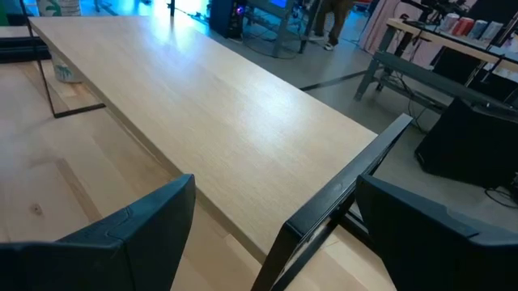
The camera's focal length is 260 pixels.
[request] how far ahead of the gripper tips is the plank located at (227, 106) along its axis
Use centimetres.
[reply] Roughly 16.5cm.
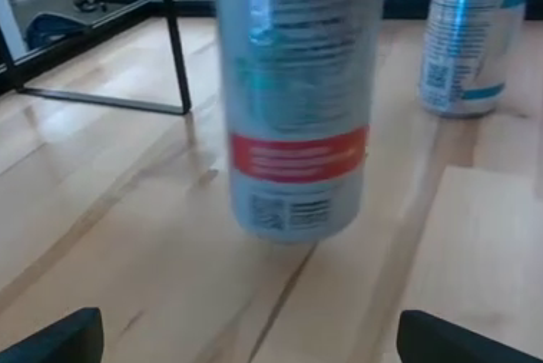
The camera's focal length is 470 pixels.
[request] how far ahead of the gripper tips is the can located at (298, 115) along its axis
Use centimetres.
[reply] Roughly 8.6cm.
